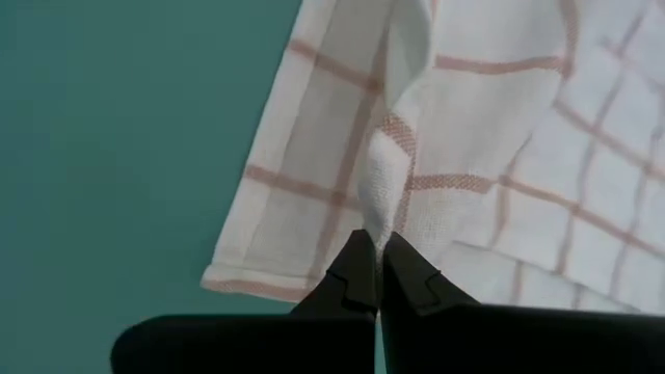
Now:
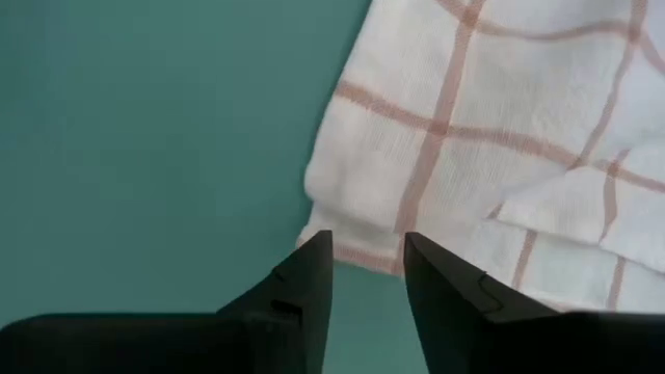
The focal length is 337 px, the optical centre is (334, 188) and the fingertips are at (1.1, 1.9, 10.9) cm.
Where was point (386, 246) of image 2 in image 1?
[298, 278]
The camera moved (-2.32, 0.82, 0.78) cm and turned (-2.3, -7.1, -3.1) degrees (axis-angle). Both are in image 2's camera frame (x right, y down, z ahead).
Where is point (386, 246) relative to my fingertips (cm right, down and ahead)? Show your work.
In image 1: (298, 278)
Lens distortion: small
Corrected for the turn = (298, 278) rotated by (2.3, 7.1, 3.1) degrees = (336, 262)
Shift in x = 336 − 386 = -50 px
Pixels from centre = 336 − 334 = 2 px
Depth = (focal length × move right − pixels from centre × move ahead) / shift = (337 × (-2.32) − 2 × 0.78) / (-50) = (-781.84 − 1.56) / (-50) = -783.4 / (-50) = 15.7 cm
Right of the camera = (x − centre x) × depth / focal length = (386 − 334) × 15.7 / 337 = 2.4 cm
Down from the camera = (y − centre y) × depth / focal length = (246 − 188) × 15.7 / 337 = 2.7 cm
From the fingertips = (right, down, depth) − fingertips = (2.4, 2.7, 15.7) − (1.1, 1.9, 10.9) = (1.3, 0.8, 4.8) cm
If I closed now, would that point be between the fingertips? no
